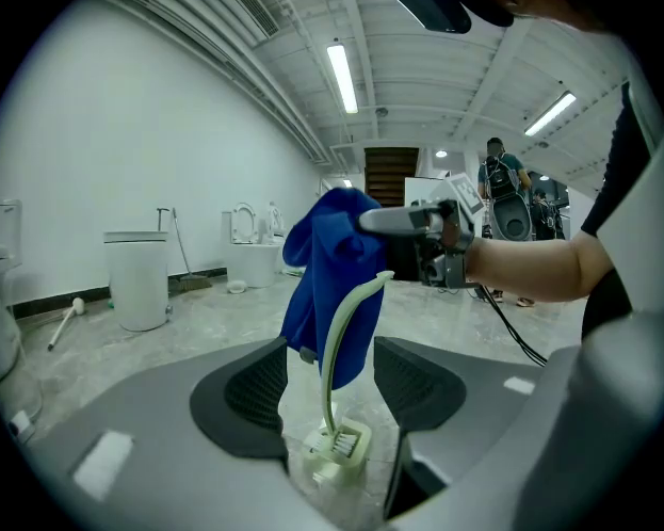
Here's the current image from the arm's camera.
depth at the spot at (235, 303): 998 mm
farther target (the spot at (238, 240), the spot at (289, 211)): the spot at (289, 211)
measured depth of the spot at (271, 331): 729 mm
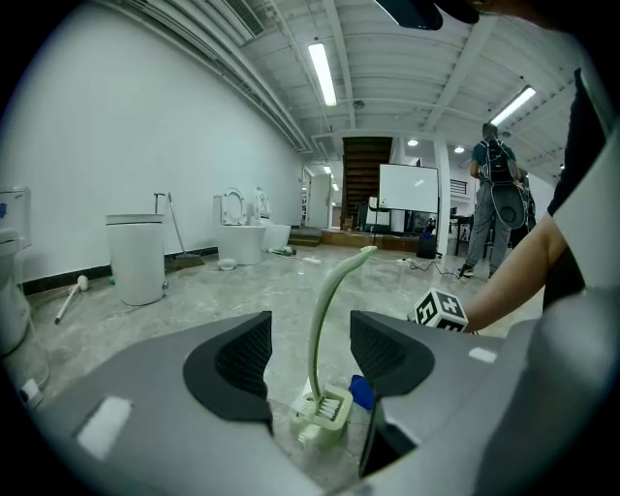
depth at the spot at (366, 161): 3591 mm
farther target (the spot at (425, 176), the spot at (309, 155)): the spot at (309, 155)
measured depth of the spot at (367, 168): 3769 mm
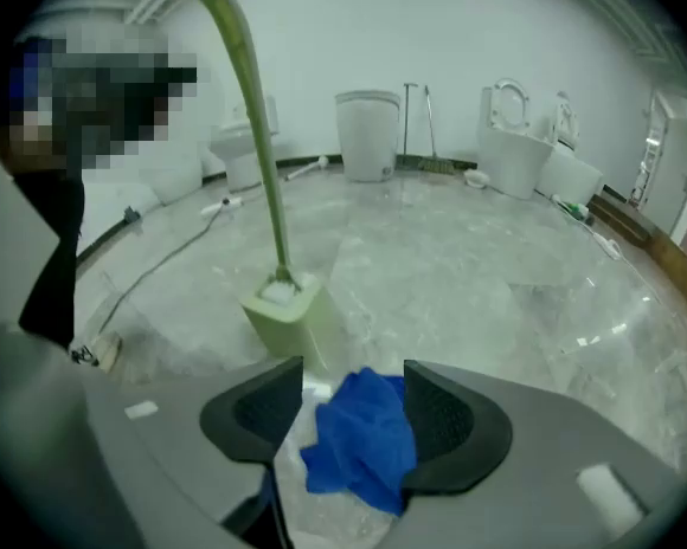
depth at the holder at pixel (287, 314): 184 mm
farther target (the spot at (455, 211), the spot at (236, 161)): the spot at (236, 161)
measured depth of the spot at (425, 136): 1284 mm
